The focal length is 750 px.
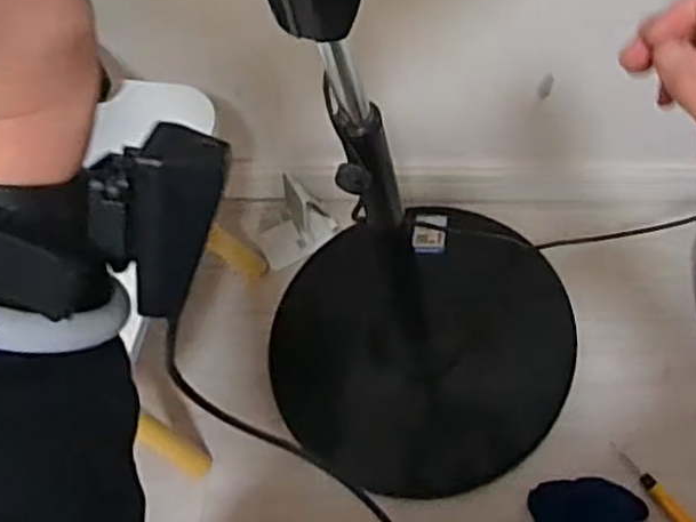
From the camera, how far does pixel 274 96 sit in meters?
0.935

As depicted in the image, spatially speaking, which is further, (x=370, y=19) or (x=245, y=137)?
(x=245, y=137)

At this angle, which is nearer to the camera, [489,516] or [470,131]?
[489,516]

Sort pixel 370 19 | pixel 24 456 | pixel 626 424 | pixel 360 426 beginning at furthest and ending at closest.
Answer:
pixel 360 426 → pixel 626 424 → pixel 370 19 → pixel 24 456

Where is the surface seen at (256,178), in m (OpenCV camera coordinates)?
(-0.109, -0.102, 0.971)

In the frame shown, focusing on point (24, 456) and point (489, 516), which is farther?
point (489, 516)

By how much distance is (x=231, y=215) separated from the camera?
1.038 m

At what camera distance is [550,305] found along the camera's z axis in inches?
35.43

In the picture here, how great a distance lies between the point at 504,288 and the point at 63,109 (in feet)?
2.411

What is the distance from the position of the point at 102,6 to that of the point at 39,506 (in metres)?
0.658

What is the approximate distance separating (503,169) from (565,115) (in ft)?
0.392

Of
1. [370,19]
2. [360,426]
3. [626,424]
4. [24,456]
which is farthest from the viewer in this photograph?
[360,426]

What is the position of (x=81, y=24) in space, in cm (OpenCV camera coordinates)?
(-7.7, -7.0, 24.1)

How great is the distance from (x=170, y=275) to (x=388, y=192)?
1.137ft

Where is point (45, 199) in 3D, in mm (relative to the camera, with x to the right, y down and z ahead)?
(-96, -20, 263)

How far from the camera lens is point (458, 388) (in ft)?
3.079

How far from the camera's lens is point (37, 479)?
0.974 feet

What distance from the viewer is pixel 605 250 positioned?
3.016ft

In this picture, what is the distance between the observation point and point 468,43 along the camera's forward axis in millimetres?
811

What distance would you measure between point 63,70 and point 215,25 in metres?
0.675

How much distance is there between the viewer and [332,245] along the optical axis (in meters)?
1.009

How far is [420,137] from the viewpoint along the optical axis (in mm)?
930

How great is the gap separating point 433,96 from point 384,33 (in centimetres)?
10.5
